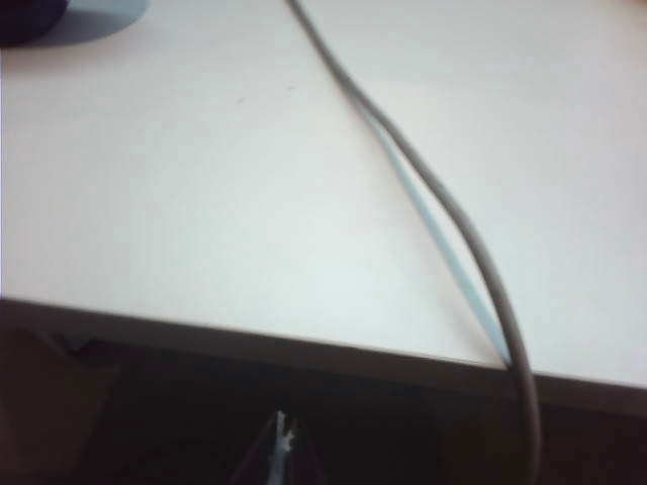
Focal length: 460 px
How far into the scene is the spot at (425, 146), counting from the camera?

290 millimetres

Depth to the spot at (196, 324), please.

195 millimetres

I want to know how far the spot at (154, 290) is from the camera.

205 millimetres

How far back from the lens is the spot at (60, 220)?

230 millimetres

How far away does the spot at (189, 75) sit from the point where this was shot?

331 millimetres

